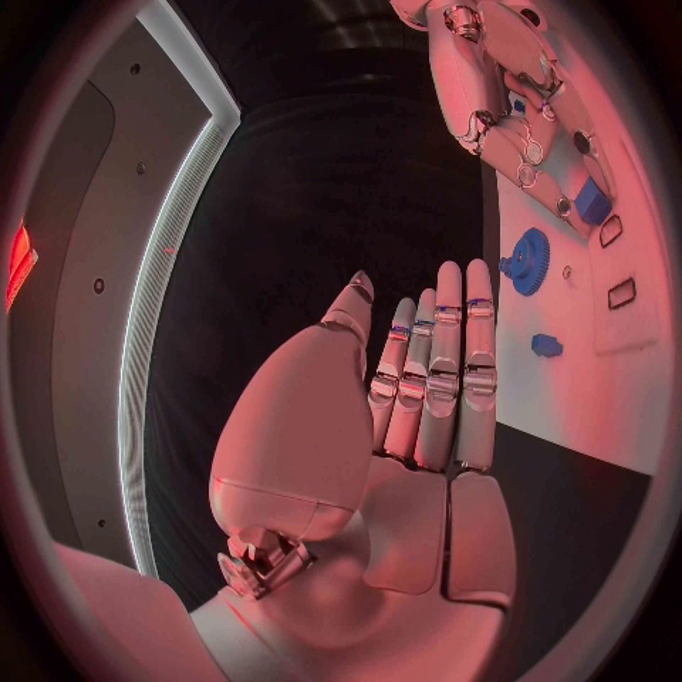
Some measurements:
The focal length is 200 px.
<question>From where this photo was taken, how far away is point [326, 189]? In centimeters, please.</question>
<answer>Approx. 67.1 cm.</answer>
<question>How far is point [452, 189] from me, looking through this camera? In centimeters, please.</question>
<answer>Approx. 57.5 cm.</answer>
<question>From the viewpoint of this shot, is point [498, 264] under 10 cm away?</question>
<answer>No.</answer>
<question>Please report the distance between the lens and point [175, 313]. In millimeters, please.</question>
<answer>Approx. 769 mm.</answer>
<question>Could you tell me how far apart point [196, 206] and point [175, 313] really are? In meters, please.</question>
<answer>Approx. 0.529 m.</answer>
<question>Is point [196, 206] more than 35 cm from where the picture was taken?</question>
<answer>Yes.</answer>
